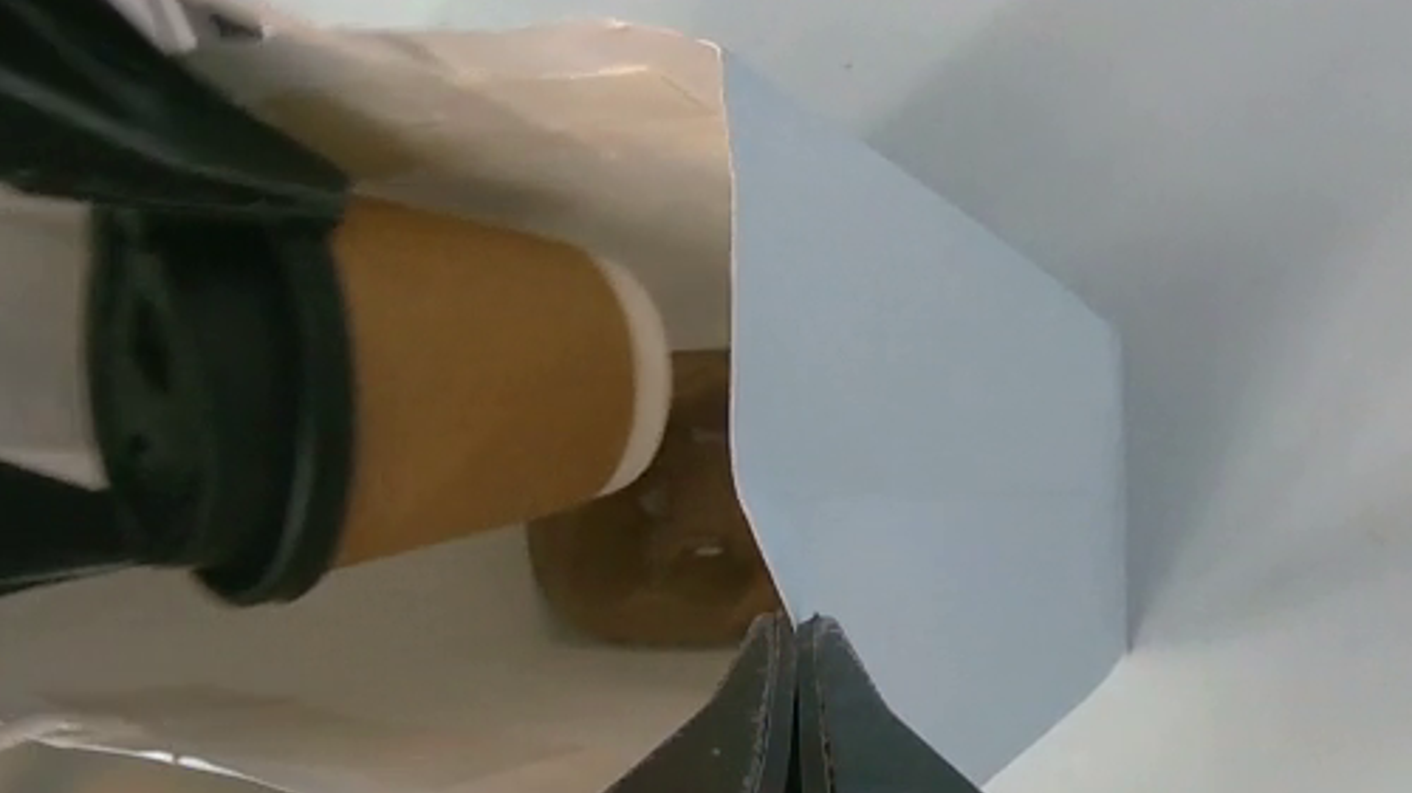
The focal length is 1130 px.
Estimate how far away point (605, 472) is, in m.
0.264
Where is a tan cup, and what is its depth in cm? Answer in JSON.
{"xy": [473, 373], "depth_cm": 21.8}
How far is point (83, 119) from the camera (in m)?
0.155
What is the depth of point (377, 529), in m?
0.209
